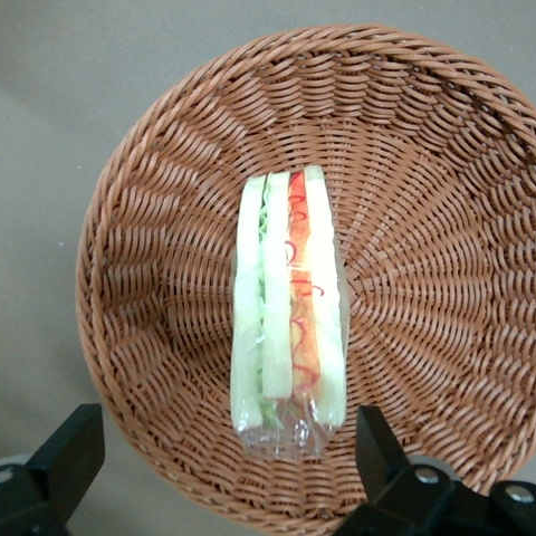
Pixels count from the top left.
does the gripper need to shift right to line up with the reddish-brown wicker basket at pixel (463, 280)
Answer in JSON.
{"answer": true}
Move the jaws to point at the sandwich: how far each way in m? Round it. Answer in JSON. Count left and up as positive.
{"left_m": -0.02, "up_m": 0.03}
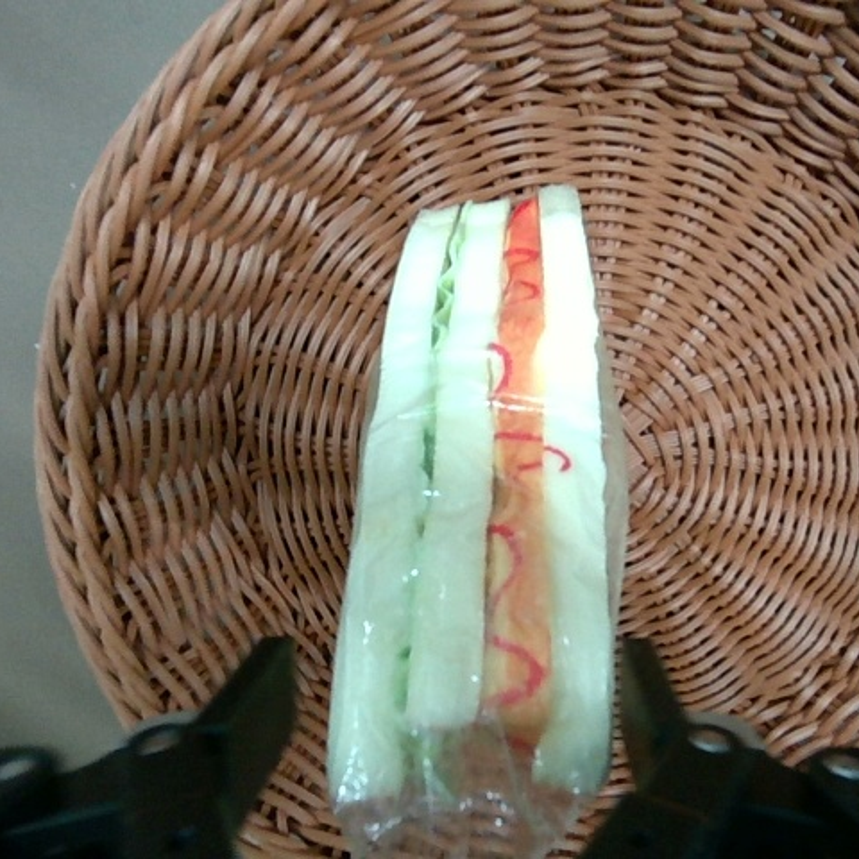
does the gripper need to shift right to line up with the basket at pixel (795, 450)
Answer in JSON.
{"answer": true}
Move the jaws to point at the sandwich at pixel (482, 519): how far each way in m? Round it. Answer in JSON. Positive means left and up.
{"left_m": -0.01, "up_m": 0.04}
